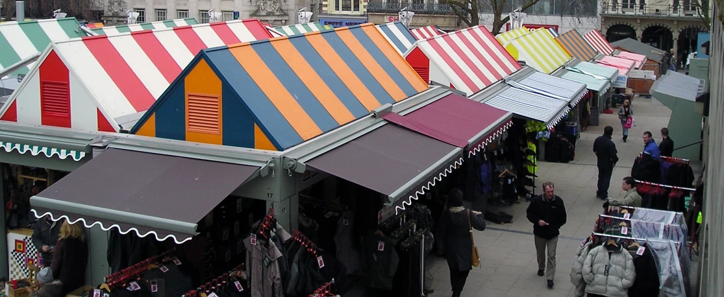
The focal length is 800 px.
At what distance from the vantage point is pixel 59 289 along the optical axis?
8935 mm

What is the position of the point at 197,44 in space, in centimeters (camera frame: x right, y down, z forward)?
(-251, -159, 1213)

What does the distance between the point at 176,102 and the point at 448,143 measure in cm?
336

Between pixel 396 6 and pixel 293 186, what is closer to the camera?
pixel 293 186

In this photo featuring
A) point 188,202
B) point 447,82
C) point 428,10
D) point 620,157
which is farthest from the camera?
point 428,10

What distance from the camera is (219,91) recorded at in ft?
27.7

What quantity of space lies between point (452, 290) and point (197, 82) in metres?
3.94

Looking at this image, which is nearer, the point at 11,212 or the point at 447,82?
the point at 11,212

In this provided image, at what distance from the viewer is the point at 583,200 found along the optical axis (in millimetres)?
15477

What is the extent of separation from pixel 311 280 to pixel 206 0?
57.2 metres

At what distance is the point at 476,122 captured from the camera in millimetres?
11599

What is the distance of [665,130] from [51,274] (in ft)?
38.9

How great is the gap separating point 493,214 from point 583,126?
11797 mm

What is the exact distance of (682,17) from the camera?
52.3m

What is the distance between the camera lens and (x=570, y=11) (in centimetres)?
5497

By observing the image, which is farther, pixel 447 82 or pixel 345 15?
pixel 345 15

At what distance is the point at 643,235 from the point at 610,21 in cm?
4884

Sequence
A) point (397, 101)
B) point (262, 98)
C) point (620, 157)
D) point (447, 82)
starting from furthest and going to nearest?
point (620, 157), point (447, 82), point (397, 101), point (262, 98)

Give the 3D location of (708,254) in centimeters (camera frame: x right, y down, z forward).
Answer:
(304, 93, 705)

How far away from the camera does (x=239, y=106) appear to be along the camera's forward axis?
8.35 metres

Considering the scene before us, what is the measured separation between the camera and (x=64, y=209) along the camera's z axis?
741 cm

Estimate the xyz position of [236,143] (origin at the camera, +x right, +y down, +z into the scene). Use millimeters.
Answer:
(-1326, -51, 8392)

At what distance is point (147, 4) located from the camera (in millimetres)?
64330
